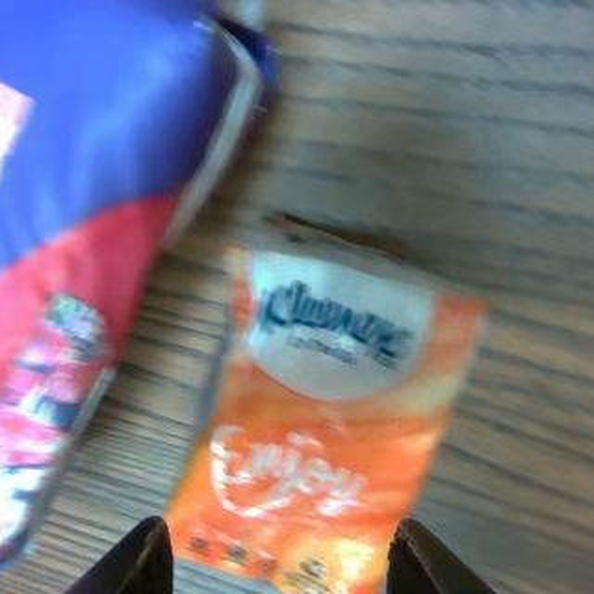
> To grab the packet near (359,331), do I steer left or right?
right
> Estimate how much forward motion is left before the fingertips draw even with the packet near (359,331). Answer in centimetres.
3 centimetres
